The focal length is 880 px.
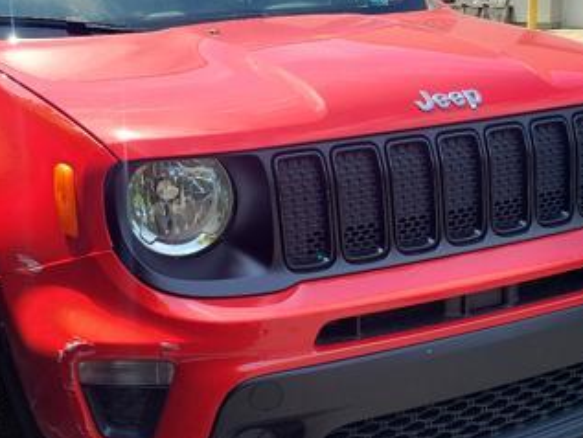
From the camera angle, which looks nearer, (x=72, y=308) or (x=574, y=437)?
(x=72, y=308)

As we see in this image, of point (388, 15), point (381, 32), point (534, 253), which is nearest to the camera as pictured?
point (534, 253)

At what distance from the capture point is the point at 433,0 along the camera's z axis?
3.49 meters

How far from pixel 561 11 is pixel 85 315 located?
60.4ft

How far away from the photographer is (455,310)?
2045 millimetres

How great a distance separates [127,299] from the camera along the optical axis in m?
1.81

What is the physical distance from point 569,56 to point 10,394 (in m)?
1.75

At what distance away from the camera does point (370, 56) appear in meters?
2.28

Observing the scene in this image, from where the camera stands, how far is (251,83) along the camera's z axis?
2.06 metres

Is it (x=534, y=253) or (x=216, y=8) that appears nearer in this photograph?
(x=534, y=253)

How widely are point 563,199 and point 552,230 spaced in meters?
0.11

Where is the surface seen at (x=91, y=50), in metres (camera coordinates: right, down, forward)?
(-0.56, -0.47, 2.41)

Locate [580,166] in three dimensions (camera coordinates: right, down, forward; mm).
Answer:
(737, -135, 2311)

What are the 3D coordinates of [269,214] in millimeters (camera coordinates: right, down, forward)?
(-49, -10, 1894)

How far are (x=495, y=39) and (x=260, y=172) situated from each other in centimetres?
108

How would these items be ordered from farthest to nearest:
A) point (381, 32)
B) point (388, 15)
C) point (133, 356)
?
point (388, 15) → point (381, 32) → point (133, 356)

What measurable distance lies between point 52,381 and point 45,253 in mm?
288

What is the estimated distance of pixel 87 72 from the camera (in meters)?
2.19

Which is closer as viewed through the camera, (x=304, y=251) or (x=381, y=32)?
(x=304, y=251)

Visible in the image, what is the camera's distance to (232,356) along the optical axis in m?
1.80

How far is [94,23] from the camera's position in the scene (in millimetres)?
2746

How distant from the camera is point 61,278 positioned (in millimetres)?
1915

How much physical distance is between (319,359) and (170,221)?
43 centimetres
